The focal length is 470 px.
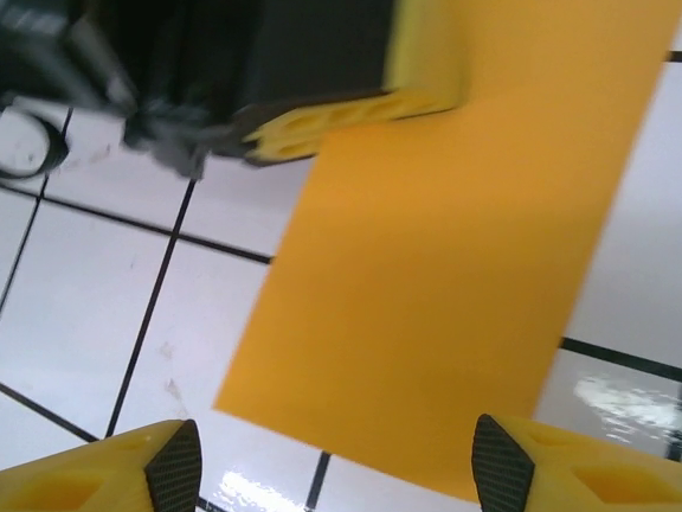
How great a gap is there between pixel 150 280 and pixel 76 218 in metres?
0.06

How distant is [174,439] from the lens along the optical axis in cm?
7.9

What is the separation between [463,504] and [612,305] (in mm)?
79

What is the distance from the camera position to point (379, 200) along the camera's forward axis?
5.36 inches

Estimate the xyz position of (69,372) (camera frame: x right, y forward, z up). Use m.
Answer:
(-0.131, 0.219, -0.056)

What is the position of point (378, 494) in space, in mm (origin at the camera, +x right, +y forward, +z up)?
(13, 159, -82)

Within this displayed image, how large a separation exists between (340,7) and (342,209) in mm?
51

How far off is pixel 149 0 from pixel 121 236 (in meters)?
0.15

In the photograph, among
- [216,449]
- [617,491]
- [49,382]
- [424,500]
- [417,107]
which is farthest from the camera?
[49,382]

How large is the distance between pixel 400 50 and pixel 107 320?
182mm

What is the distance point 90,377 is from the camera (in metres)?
0.21

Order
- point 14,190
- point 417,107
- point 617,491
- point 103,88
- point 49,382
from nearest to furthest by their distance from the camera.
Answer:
point 617,491 → point 103,88 → point 417,107 → point 49,382 → point 14,190

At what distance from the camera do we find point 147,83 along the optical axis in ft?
0.35

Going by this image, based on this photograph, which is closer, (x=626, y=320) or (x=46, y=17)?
(x=46, y=17)

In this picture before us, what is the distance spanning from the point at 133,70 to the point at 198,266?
11.6 cm

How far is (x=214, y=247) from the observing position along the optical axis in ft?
0.67

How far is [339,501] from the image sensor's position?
0.16m

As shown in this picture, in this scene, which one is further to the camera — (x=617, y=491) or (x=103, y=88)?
(x=103, y=88)

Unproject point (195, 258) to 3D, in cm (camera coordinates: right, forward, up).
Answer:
(-6.5, 20.7, -0.1)

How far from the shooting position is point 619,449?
7.2 cm

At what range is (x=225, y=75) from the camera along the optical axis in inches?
4.25

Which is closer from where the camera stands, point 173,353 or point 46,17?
point 46,17

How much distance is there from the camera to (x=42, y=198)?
0.824 feet
